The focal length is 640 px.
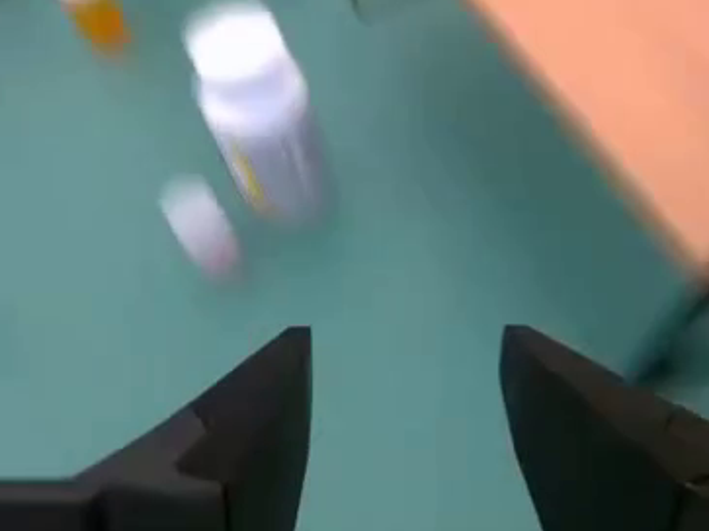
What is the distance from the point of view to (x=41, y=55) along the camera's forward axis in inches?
22.04

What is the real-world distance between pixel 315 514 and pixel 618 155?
9.01 inches

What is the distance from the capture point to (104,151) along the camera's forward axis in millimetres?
491

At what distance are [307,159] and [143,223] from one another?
14.0 centimetres

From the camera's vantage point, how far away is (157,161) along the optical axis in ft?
1.567

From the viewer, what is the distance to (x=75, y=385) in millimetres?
390

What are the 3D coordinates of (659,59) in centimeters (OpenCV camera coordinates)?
(13.2, -9.0, 27.2)

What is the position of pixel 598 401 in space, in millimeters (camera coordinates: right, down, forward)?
(29, 16, 76)

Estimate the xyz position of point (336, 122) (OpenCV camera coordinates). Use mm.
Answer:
(-14, -109, 474)

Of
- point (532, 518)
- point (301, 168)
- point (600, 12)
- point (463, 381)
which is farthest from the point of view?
point (301, 168)

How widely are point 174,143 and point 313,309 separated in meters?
0.189

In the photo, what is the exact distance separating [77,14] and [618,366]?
49.9 centimetres

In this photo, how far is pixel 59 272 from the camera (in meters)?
0.436

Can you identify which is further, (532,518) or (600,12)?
(532,518)

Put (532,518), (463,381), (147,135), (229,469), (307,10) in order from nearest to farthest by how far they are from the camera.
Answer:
(229,469)
(532,518)
(463,381)
(147,135)
(307,10)

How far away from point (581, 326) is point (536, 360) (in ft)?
0.970

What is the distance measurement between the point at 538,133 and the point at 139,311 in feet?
0.978

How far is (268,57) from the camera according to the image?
1.087 feet

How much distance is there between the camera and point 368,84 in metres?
0.491

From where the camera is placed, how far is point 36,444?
1.225 ft

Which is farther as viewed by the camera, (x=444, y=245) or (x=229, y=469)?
(x=444, y=245)

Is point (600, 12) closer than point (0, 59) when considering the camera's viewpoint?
Yes

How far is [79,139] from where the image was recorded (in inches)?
19.71
